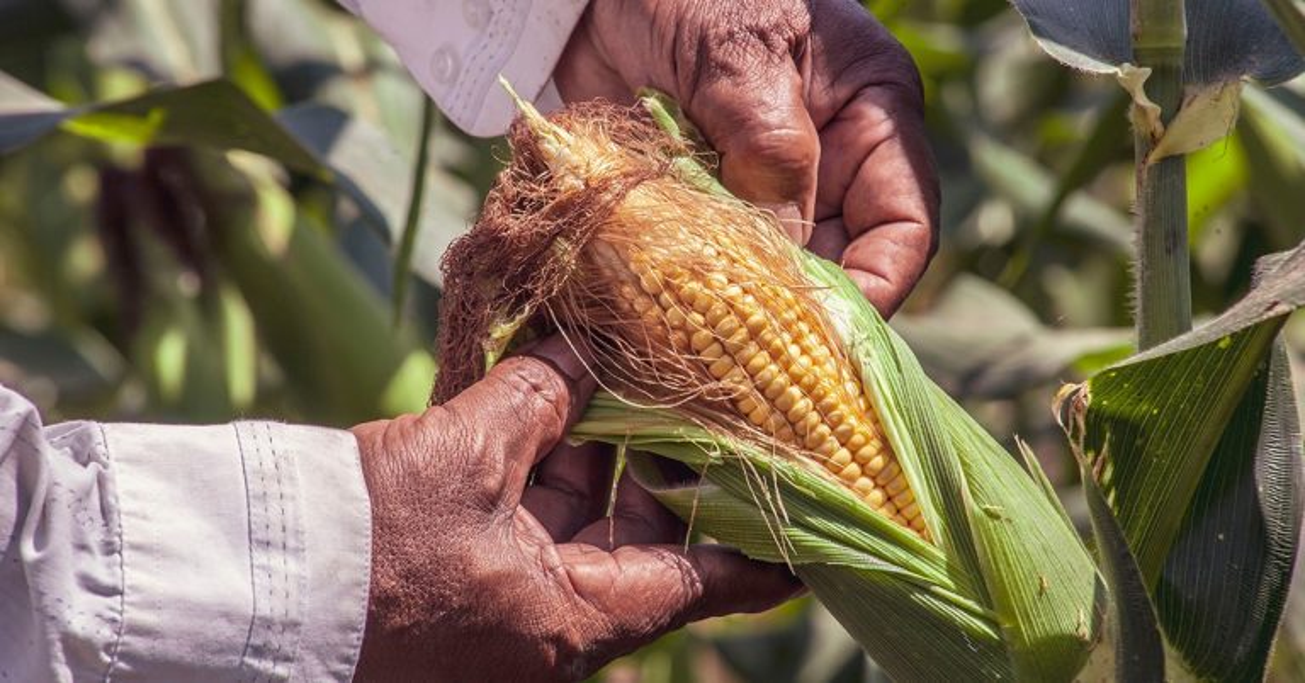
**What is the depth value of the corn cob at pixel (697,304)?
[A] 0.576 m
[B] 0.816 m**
[B] 0.816 m

